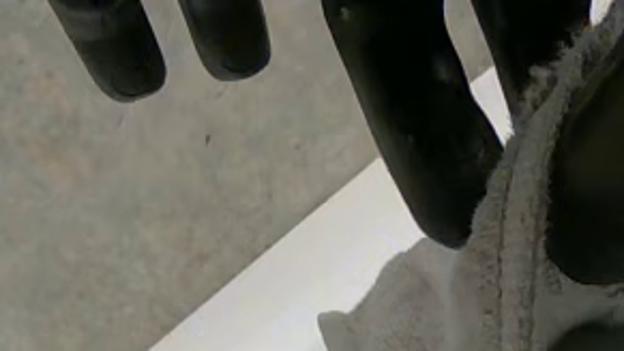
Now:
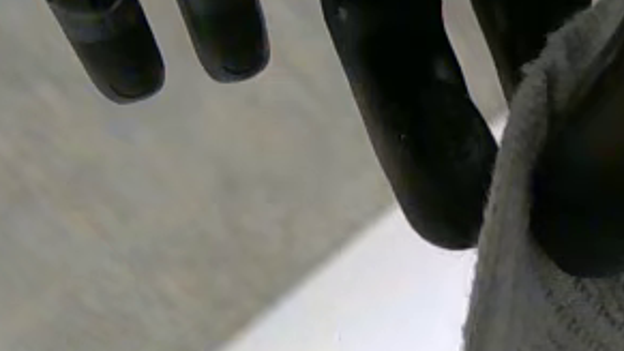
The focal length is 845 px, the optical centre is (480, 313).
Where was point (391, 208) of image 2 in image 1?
[373, 162]
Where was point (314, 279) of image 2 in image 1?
[295, 233]
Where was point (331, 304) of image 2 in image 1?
[310, 257]
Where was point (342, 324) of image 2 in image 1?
[320, 275]
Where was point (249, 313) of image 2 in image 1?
[231, 267]
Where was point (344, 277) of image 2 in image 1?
[324, 230]
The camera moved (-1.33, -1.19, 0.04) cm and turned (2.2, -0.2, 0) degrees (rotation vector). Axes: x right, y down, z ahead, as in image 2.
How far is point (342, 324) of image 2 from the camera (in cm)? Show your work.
In image 1: (320, 275)
Lens distortion: small
With the camera's turn undone = (320, 275) rotated by (-2.2, 0.2, 0) degrees = (323, 307)
Shift in x = 323 - 342 = -19 px
Pixels from centre = 323 - 480 = -157 px
Depth = (focal length * move right - pixels from centre * move ahead) / shift = (845 * (-1.33) - (-157) * 0.04) / (-19) = (-1123.85 - (-6.28)) / (-19) = -1117.57 / (-19) = 58.8 cm
